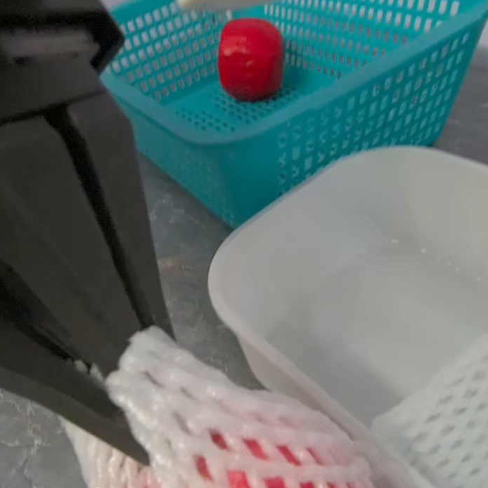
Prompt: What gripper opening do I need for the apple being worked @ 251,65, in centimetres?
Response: About 6.3 centimetres

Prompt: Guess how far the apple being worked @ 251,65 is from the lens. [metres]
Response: About 0.459 metres

